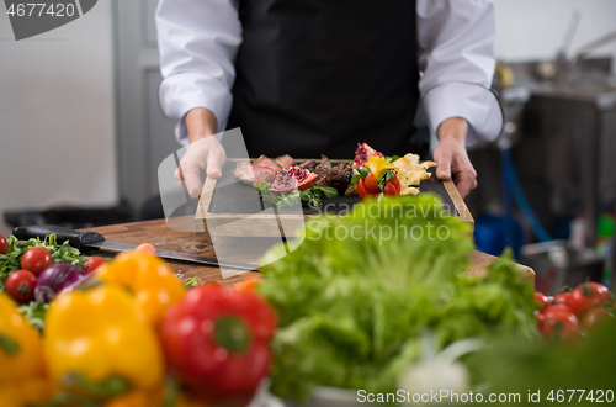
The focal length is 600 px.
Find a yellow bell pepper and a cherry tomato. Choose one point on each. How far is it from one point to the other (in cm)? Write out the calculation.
Yellow bell pepper: pixel (101, 344), depth ~ 36.6 cm
Cherry tomato: pixel (588, 297), depth ~ 55.7 cm
Offset in the image plane ~ 38.5 cm
Depth offset = 55.7 - 36.6 = 19.1 cm
Total distance = sqrt(offset in the image plane**2 + depth offset**2) = sqrt(38.5**2 + 19.1**2) = 43.0 cm
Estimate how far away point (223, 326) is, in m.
0.376
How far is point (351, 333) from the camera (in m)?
0.396
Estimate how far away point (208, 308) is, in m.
0.379
